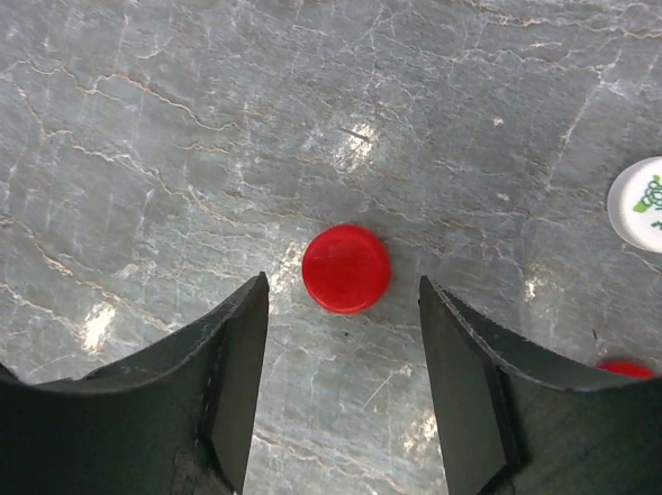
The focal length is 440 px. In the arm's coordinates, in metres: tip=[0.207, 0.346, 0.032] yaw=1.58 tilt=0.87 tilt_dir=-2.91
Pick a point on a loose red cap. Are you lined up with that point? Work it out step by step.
Loose red cap: at (347, 269)
Spot straight below the gripper: (350, 284)
Gap right in the image: about -0.001 m
Gap up in the image: about 0.005 m
Image right, in the arm's axes = (cos(yaw), sin(yaw)) = (cos(1.58), sin(1.58)) = (-0.009, 1.000)
Image up, in the arm's axes = (-sin(yaw), cos(yaw)) = (-1.000, -0.009)
Move = gap right * image right + gap up * image up = -0.001 * (-0.009, 1.000) + 0.005 * (-1.000, -0.009) = (-0.005, -0.001) m
New position = tip + move = (0.207, 0.346) + (-0.005, -0.001) = (0.202, 0.345) m
Length of the move = sqrt((-0.005)^2 + (-0.001)^2) = 0.005 m
Lined up (within 0.02 m)? 0.005 < 0.02, so yes
